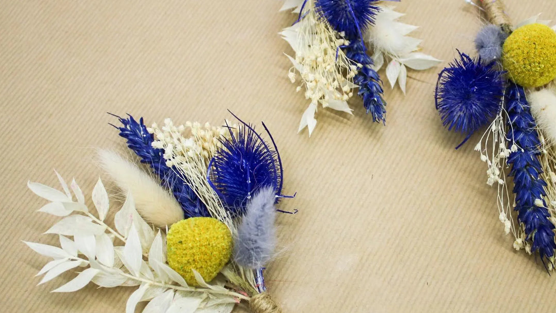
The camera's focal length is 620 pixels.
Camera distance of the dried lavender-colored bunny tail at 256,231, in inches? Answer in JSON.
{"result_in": 8.9}
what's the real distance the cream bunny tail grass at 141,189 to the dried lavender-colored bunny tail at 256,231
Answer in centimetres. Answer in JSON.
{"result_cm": 5.0}
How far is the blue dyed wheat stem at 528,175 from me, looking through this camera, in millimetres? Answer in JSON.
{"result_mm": 237}
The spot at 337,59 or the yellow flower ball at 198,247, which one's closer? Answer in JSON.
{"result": "yellow flower ball at 198,247"}
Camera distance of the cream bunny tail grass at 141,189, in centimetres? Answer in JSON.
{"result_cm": 23.9}
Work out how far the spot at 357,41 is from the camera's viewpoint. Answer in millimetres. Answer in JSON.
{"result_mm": 268}
